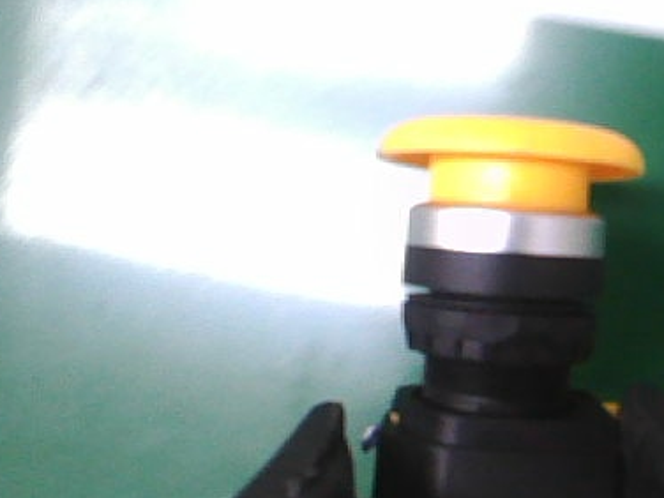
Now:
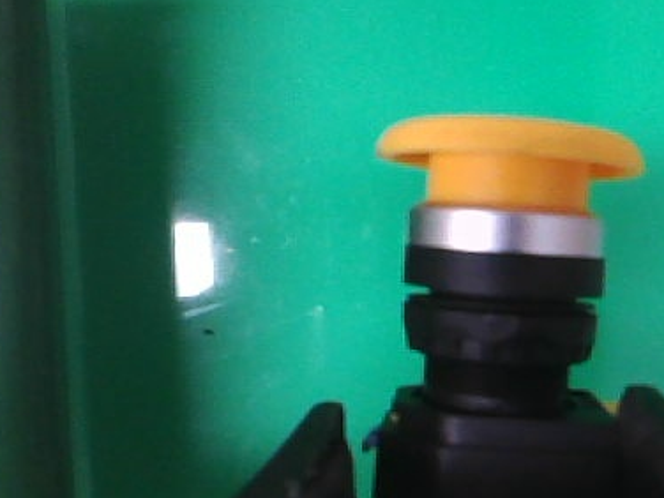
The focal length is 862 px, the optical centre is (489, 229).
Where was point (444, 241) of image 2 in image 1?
moved
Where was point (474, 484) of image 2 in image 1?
moved
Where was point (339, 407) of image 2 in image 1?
on the gripper
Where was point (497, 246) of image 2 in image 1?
moved
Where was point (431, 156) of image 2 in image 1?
moved
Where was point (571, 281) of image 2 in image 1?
moved
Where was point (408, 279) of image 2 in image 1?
moved
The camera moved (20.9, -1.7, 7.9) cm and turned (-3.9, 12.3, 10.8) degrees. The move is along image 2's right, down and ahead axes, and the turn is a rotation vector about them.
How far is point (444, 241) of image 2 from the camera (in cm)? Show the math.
Same point in image 1: it moved, so can't triangulate
Depth by eye ≈ 10.7 cm
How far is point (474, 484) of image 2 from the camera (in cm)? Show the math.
Same point in image 1: it moved, so can't triangulate
Depth by eye ≈ 10.1 cm
